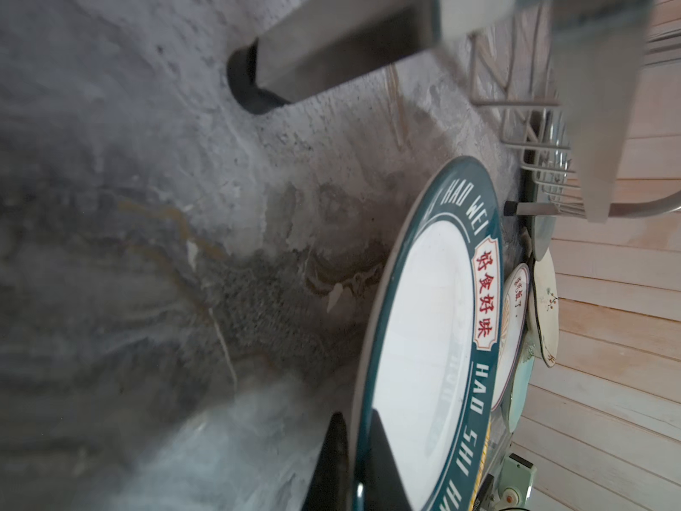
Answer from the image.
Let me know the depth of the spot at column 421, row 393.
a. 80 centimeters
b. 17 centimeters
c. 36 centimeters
b.
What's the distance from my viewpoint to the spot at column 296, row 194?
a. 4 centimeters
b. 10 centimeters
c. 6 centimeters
b.
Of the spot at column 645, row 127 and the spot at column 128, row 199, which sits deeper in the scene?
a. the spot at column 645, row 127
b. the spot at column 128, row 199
a.
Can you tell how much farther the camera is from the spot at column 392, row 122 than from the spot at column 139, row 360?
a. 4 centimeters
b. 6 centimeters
b.
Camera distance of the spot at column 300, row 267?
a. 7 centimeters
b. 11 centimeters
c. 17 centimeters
b.
